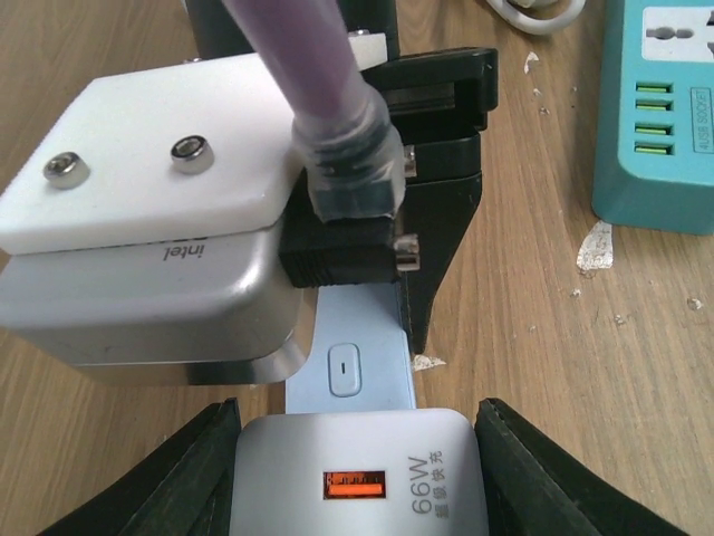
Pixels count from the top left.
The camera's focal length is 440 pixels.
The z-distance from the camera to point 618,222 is 18.1 cm.
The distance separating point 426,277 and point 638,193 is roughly 9.8 cm.
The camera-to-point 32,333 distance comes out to 6.0 cm.
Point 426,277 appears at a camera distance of 13.0 cm.
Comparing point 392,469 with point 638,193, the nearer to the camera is point 392,469.
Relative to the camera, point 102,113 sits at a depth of 7.3 cm.
